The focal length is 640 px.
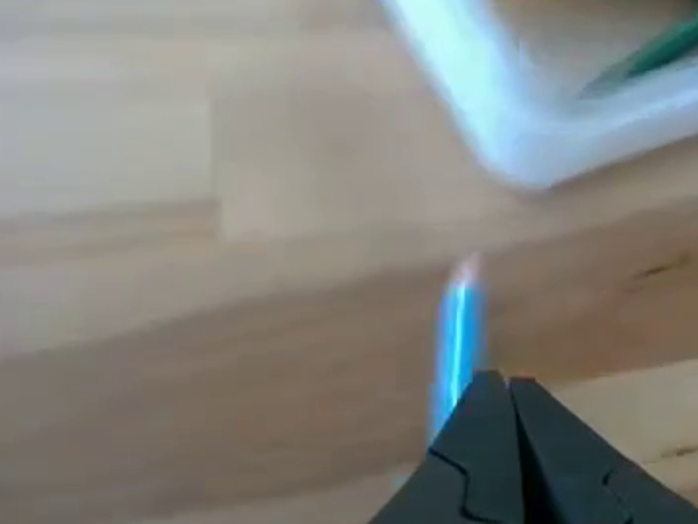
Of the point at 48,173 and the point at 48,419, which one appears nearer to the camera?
the point at 48,419

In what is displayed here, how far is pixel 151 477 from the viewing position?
0.120 meters

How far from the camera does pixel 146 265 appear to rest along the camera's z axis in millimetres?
142

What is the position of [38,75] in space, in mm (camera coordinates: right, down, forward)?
(-73, -44, 169)

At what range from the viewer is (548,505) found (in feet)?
0.227

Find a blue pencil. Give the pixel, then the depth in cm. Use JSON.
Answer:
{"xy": [457, 326], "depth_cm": 12.9}

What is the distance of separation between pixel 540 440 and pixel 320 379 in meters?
0.059

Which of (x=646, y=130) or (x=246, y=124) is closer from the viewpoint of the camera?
(x=646, y=130)

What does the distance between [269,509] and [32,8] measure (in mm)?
142

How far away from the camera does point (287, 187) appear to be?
151mm

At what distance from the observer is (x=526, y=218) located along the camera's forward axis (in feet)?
0.476

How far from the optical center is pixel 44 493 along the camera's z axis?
0.391 feet

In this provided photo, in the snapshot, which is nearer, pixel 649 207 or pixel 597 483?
pixel 597 483

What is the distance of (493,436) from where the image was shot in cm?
7.8

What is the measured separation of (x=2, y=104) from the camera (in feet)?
0.541

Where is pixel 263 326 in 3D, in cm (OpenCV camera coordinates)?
(-1.7, 1.3, 13.4)

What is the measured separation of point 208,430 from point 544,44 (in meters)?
0.129

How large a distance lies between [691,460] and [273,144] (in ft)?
0.382
